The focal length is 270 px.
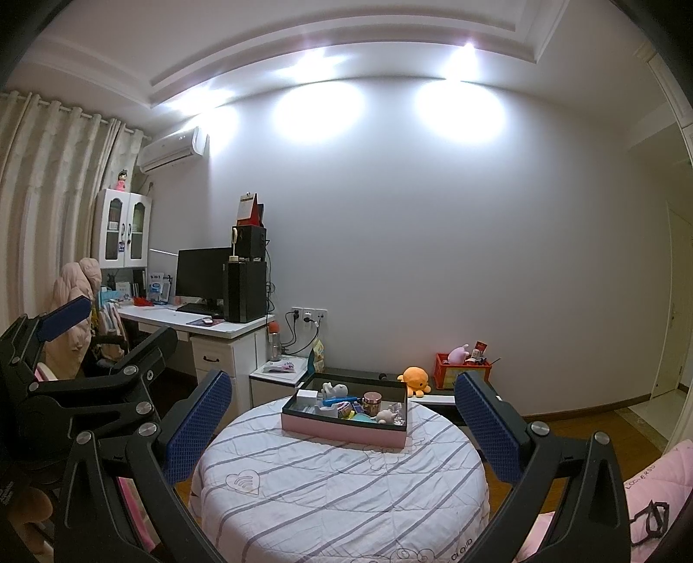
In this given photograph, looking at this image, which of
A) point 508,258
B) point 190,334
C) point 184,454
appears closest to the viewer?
point 184,454

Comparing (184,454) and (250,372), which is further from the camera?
(250,372)

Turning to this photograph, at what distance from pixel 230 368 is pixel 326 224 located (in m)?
1.04

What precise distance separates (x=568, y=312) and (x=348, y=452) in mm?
1836

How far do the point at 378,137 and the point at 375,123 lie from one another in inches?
4.71

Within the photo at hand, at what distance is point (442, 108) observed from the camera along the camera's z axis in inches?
56.15

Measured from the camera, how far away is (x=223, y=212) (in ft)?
5.96

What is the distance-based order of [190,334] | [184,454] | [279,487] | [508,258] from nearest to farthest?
[184,454]
[279,487]
[190,334]
[508,258]

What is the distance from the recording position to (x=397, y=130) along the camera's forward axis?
1507mm

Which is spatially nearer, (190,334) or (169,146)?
(190,334)

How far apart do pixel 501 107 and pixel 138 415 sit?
2293mm

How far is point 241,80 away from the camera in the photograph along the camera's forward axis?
1.46 metres

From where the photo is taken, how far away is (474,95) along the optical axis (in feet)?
4.46

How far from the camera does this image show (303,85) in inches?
63.13

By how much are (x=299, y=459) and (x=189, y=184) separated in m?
2.27

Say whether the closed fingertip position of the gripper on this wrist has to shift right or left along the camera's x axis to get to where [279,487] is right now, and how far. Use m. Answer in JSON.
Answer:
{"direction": "left", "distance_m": 0.104}

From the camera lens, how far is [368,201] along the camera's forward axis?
159.4 centimetres

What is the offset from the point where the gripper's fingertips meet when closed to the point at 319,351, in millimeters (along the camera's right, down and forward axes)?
(-133, 293, 1478)

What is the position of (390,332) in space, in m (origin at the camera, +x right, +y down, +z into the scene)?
(0.311, 0.222, 1.644)

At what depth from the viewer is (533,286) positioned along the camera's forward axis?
1428 millimetres

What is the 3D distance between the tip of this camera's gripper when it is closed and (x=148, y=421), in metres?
0.09

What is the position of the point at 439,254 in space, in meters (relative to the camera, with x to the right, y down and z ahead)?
(0.603, -0.260, 1.542)

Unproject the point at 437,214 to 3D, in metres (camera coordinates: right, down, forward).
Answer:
(0.593, -0.511, 1.520)

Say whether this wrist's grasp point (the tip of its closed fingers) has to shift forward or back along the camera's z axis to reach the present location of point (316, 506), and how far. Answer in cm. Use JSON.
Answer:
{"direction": "forward", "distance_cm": 19.3}

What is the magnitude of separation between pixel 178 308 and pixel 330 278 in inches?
46.31

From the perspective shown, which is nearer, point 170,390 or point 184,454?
point 184,454

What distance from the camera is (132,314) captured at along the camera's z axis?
1.46 metres
